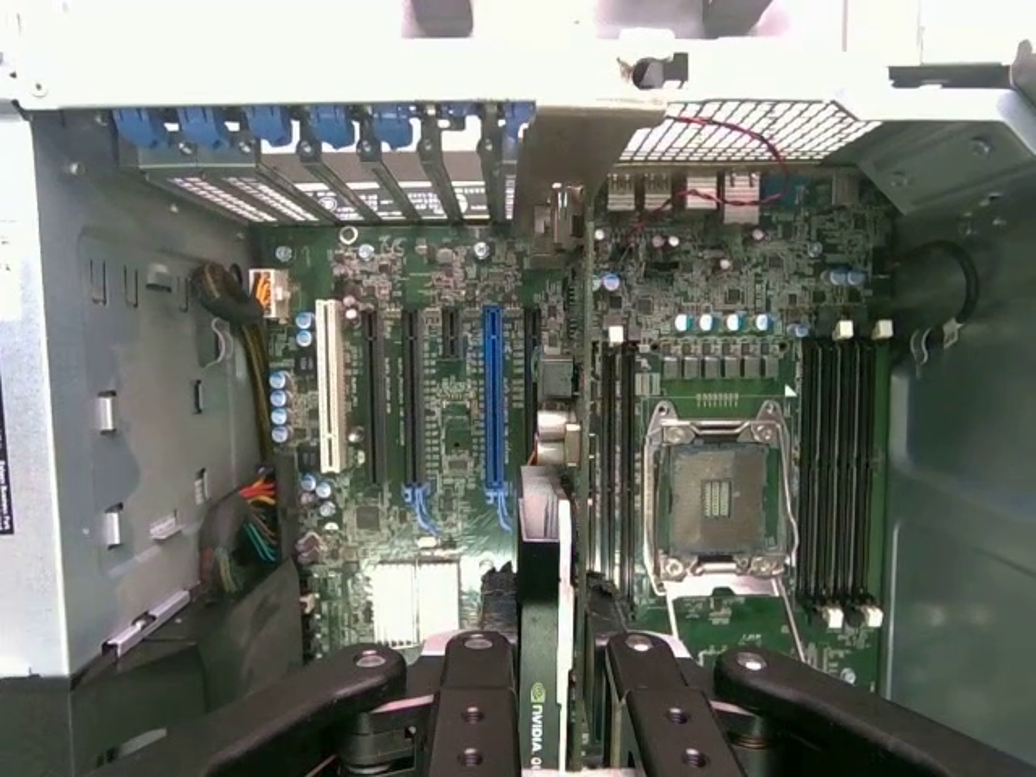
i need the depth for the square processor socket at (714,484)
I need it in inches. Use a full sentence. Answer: In camera coordinates, the square processor socket at (714,484) has a depth of 13.1 inches.
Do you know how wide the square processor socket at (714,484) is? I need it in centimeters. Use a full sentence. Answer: The breadth of the square processor socket at (714,484) is about 5.6 centimeters.
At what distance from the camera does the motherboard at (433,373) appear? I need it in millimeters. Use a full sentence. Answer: The estimated depth of the motherboard at (433,373) from the camera is 328 millimeters.
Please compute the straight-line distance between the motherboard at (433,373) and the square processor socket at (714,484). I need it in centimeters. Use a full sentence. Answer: A string stretched from the motherboard at (433,373) to the square processor socket at (714,484) would measure 15.7 centimeters.
